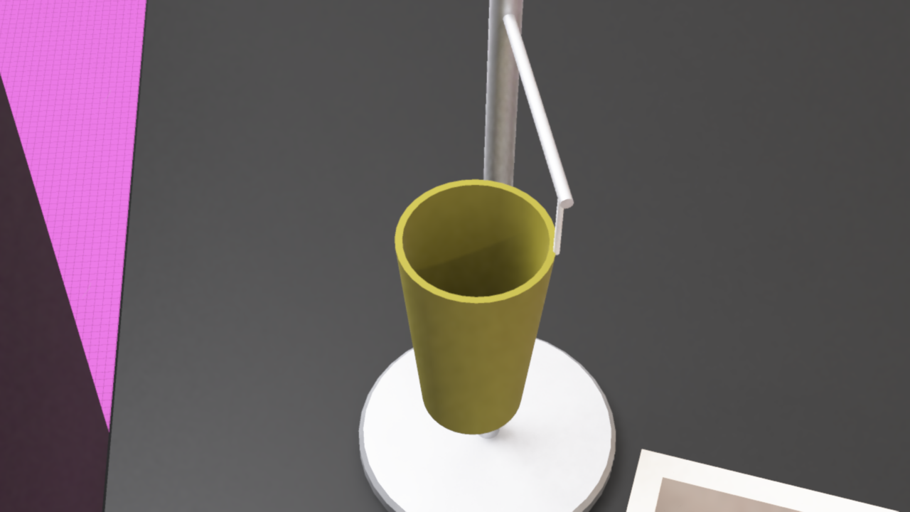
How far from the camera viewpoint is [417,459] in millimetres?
888

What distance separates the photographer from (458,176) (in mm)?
1052

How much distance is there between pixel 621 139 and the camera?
1.076m

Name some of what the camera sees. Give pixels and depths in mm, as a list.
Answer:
- cup (471, 332): 608 mm

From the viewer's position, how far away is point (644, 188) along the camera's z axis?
1.046 meters

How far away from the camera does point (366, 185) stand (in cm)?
104.5

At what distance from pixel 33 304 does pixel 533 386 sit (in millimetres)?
820

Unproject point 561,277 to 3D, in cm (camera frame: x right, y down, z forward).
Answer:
(7.0, 1.4, 99.4)

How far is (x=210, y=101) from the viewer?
109.7 centimetres

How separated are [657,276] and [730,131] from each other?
14.8cm

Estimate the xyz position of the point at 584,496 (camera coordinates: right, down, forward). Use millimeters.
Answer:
(74, 138, 872)

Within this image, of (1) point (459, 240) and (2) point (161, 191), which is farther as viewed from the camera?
(2) point (161, 191)

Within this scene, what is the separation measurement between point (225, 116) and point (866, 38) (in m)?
0.483

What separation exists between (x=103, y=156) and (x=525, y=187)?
1.412m

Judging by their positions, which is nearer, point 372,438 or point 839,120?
point 372,438

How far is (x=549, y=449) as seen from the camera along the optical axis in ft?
2.929

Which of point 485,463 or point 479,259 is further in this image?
point 485,463

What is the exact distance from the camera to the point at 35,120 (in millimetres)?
2373
